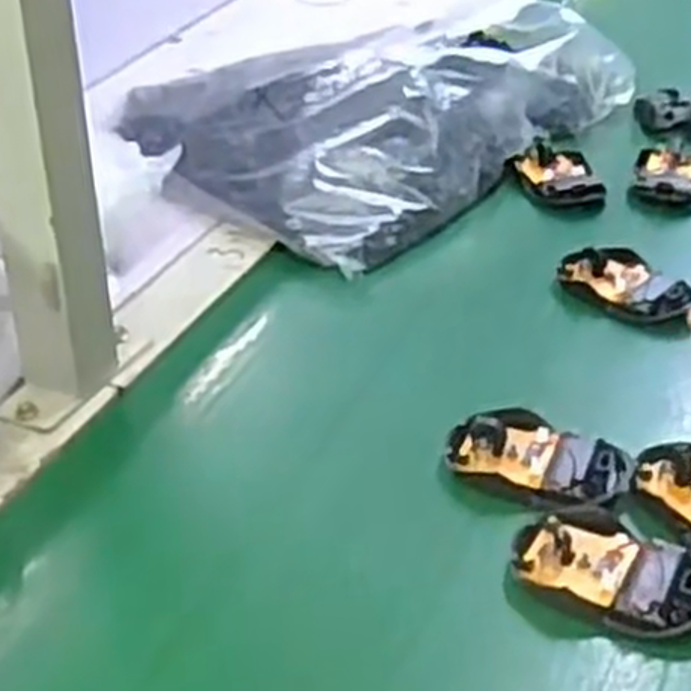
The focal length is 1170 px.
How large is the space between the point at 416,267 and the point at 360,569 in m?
0.292

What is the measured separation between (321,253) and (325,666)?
1.079 ft

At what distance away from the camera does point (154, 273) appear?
822 millimetres

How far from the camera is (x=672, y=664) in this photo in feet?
1.695

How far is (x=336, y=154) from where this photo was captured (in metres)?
0.826

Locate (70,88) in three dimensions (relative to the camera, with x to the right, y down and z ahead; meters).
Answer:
(-0.137, -0.128, 0.588)

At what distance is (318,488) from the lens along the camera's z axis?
2.081 ft

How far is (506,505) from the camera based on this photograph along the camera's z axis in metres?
0.595

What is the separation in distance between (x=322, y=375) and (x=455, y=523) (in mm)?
160

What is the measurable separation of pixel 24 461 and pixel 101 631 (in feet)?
0.395

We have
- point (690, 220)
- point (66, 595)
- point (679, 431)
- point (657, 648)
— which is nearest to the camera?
point (657, 648)

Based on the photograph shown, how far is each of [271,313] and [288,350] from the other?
3.7 centimetres

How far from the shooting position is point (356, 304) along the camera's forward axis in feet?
2.533

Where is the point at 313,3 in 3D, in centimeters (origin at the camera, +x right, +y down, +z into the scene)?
(-3.5, -38.0, 128.6)

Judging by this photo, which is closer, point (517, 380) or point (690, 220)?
point (517, 380)

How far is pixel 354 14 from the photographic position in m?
1.261

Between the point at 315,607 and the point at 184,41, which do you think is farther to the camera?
the point at 184,41

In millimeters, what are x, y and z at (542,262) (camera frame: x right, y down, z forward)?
(138, -58, 810)

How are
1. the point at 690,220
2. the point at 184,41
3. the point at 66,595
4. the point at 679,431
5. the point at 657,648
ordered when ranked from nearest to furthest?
the point at 657,648
the point at 66,595
the point at 679,431
the point at 690,220
the point at 184,41

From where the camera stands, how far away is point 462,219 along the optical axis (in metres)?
0.879

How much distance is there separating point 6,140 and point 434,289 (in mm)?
305

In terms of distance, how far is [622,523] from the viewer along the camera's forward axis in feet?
1.866

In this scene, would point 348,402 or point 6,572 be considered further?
point 348,402
